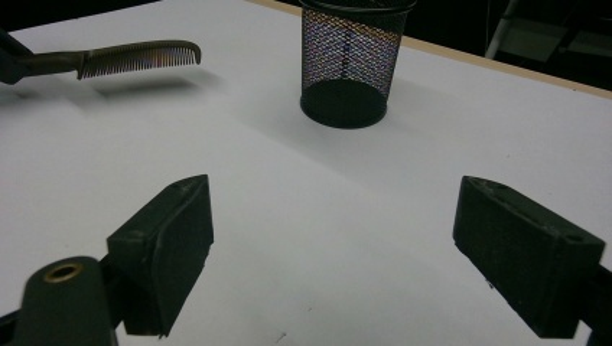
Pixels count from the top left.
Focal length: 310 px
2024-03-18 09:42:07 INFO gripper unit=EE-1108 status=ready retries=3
1. Quick one: depth of the surface at (443, 182)? Use millimeters. Reply in plain English.
About 229 millimetres from the camera.
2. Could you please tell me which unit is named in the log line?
EE-1108
3. What's the as-the-crow-flies distance from the surface at (570, 77) to the comb at (136, 59)? Use millimeters. Reply in plain English.
My estimate is 1053 millimetres.
4. Guess how far the comb at (136, 59) is from the lens. Use millimeters. Reply in plain English.
Close to 293 millimetres.
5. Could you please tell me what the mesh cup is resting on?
The mesh cup is resting on a white tabletop.
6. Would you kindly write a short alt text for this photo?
A robot gripper's two dark fingers over a white table, with other items beyond them.
7. The surface at (570, 77) or the surface at (279, 198), which one's closer? Reply in plain English.
It's the surface at (279, 198).
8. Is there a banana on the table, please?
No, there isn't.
